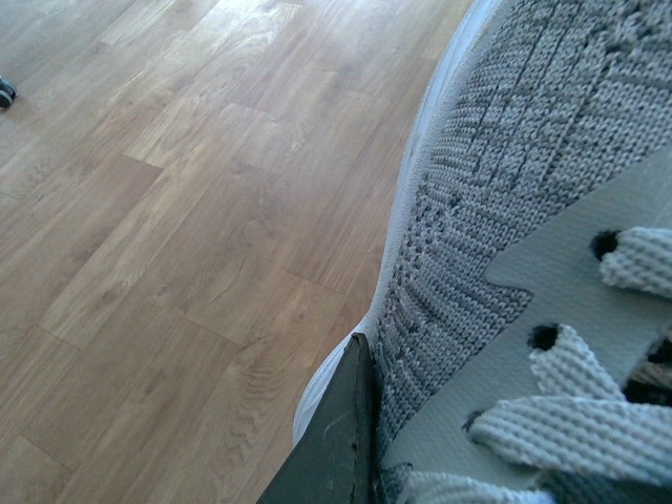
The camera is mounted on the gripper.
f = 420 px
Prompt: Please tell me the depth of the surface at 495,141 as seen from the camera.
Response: 70 millimetres

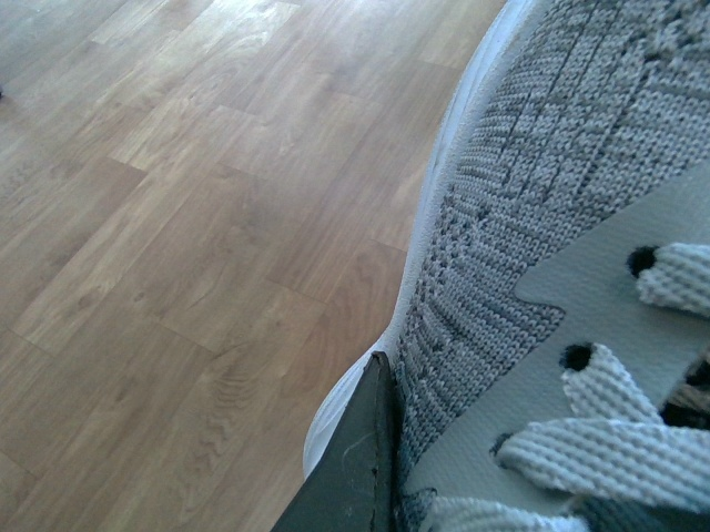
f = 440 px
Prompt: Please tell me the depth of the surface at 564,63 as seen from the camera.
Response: 72 millimetres

